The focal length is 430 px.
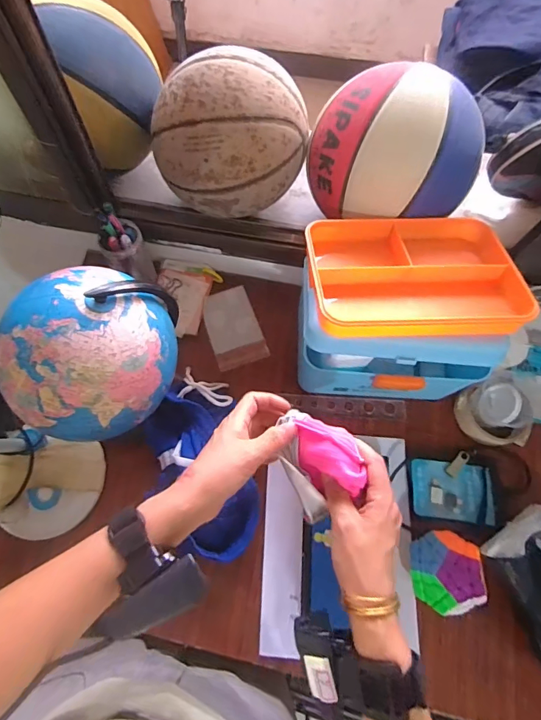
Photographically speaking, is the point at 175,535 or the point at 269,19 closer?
the point at 175,535

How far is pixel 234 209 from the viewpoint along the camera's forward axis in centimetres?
55.2

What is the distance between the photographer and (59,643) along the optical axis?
312 mm

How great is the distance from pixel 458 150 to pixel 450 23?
0.846 metres

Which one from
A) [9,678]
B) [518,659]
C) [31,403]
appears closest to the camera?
[9,678]

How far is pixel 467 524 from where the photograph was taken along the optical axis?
1.845 feet

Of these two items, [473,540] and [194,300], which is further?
[194,300]

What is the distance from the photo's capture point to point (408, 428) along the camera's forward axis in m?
0.621

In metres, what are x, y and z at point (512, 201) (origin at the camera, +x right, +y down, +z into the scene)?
(0.323, -0.217, 0.593)

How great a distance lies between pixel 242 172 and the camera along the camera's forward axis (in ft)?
1.632

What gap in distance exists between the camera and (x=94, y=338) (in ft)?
1.173

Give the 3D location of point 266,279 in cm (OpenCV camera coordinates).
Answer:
(-0.9, -12.7, 65.1)

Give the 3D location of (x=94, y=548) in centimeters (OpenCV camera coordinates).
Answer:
(-13.9, 14.5, 33.4)

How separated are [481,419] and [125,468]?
0.483 metres

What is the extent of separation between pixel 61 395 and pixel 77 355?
0.039 metres

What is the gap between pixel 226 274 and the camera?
65.9cm

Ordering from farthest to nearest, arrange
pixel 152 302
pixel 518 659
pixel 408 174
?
pixel 518 659
pixel 408 174
pixel 152 302

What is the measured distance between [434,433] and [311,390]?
0.584ft

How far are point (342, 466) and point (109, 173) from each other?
0.540 metres

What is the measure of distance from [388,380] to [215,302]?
11.27 inches

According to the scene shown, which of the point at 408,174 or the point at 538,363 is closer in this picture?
the point at 408,174

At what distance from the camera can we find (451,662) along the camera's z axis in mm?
536

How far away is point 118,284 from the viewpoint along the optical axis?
38.3 centimetres
